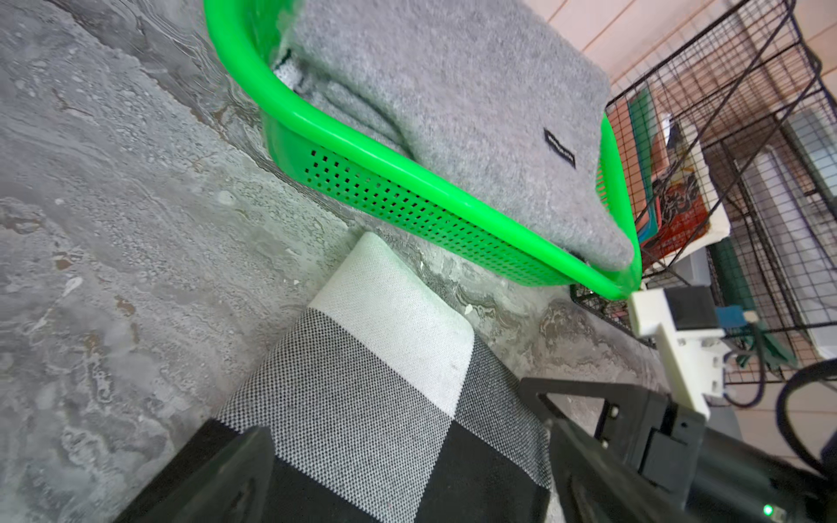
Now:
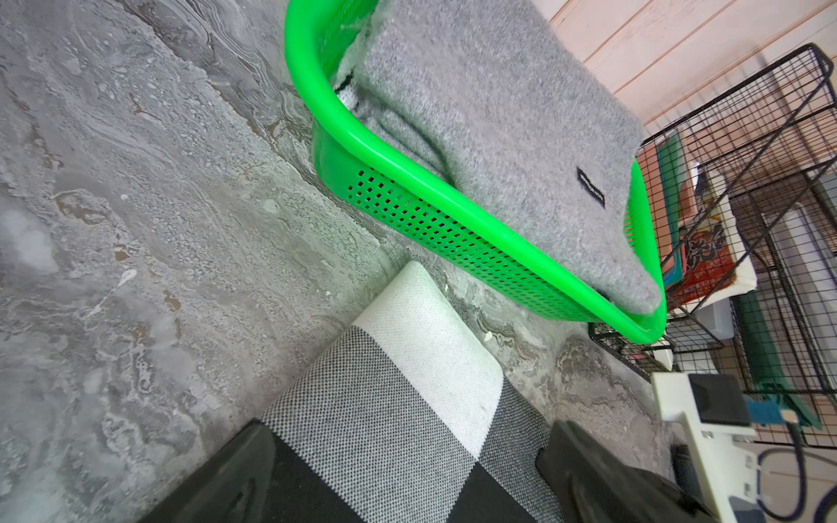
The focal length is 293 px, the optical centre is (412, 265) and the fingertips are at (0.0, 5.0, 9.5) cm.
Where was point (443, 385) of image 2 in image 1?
[411, 351]
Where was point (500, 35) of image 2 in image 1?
out of view
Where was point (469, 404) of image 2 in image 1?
[440, 366]
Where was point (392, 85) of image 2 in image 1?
[328, 52]
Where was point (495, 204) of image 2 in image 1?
[457, 172]
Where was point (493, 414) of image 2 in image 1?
[466, 370]
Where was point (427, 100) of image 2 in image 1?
[369, 66]
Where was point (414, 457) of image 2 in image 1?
[388, 427]
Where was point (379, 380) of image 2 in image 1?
[341, 358]
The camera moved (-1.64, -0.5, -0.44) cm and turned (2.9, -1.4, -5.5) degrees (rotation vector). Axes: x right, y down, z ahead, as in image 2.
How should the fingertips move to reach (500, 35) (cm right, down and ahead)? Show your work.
In image 1: out of view, so can't triangulate
Estimated depth ≈ 22.5 cm
Right of the camera ≈ 6.8 cm
Down from the camera ≈ -16.6 cm
Offset = (right, down, depth) - fingertips = (6.8, -16.6, 22.5) - (0.0, 5.0, 9.5) = (6.8, -21.6, 13.0) cm
Between the fingers? no
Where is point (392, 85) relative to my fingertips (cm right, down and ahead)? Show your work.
In image 1: (328, 52)
Lens distortion: small
With the camera's turn undone = (328, 52) rotated by (-2.9, 1.4, 5.5) degrees = (358, 69)
Shift in x = 358 - 392 = -34 px
Pixels from centre = 358 - 412 = -54 px
Depth = (focal length * move right - pixels from centre * move ahead) / shift = (293 * (-1.64) - (-54) * (-0.44)) / (-34) = (-480.52 - 23.76) / (-34) = -504.28 / (-34) = 14.8 cm
Right of the camera ≈ -1.0 cm
Down from the camera ≈ -8.5 cm
Offset = (right, down, depth) - fingertips = (-1.0, -8.5, 14.8) - (0.0, 5.0, 9.5) = (-1.0, -13.5, 5.3) cm
Between the fingers? no
